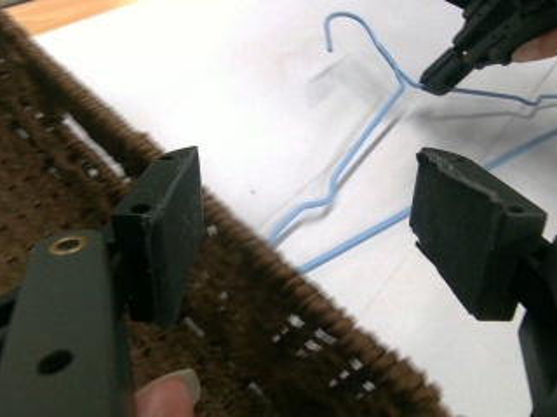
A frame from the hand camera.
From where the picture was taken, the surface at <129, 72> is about 34.9 centimeters away.
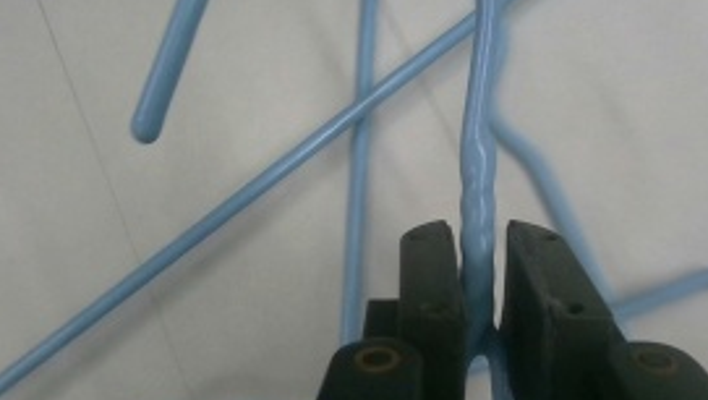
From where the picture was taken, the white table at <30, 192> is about 16.3 centimeters away.
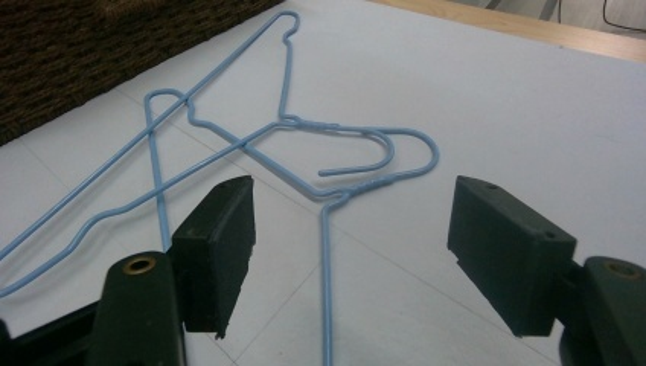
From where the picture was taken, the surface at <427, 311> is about 17.0 centimeters away.
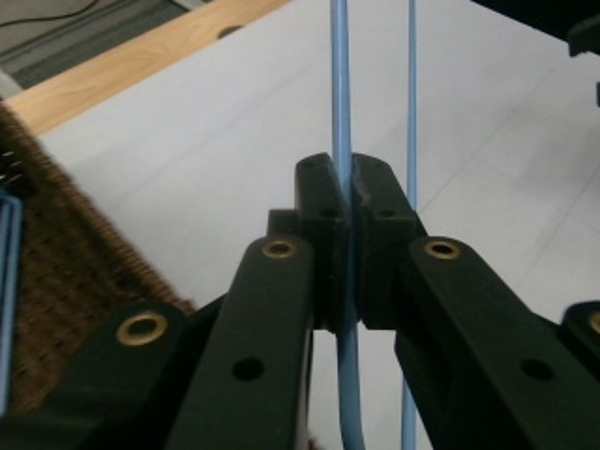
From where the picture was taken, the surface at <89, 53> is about 149.9 centimeters away.
